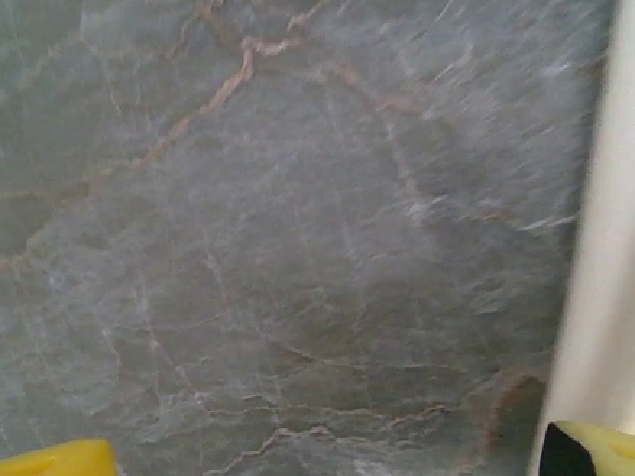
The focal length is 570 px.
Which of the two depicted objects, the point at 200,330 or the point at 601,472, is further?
the point at 200,330

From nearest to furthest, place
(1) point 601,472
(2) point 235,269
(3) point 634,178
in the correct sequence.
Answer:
(1) point 601,472
(3) point 634,178
(2) point 235,269

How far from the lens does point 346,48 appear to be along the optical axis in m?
0.126

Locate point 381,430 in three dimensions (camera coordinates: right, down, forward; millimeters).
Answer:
(14, 44, 129)

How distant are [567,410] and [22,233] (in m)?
0.141

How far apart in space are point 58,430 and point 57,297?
0.119ft

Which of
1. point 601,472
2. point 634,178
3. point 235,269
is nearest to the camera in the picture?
point 601,472

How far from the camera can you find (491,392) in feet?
0.400

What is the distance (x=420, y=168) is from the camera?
0.123 metres

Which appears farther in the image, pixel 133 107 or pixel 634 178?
pixel 133 107

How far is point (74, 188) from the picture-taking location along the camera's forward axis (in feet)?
0.481

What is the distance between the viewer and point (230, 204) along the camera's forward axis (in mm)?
135

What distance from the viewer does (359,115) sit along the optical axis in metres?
0.126

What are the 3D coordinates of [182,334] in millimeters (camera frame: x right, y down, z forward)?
(-33, 24, 141)

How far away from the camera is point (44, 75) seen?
147mm

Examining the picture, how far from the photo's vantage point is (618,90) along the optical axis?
112 millimetres

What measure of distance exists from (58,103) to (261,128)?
0.185 ft

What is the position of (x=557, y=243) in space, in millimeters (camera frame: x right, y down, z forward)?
(49, 1, 117)

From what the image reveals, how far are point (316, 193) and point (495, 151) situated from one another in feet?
0.131

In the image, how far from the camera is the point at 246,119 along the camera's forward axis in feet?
0.436

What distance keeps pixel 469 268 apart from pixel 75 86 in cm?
10.7

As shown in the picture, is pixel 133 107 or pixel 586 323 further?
pixel 133 107

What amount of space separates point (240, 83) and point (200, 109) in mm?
12
